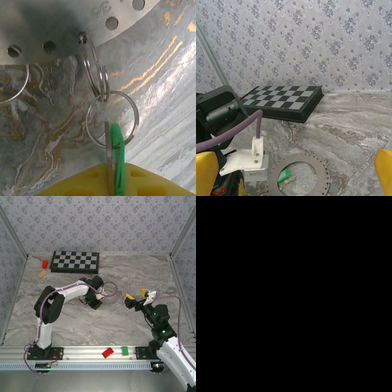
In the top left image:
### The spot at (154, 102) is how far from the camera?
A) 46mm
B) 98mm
B

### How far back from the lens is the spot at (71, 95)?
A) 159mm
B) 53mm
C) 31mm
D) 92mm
D

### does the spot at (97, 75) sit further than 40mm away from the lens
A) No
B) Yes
B

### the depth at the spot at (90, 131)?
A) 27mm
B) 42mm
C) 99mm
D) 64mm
C

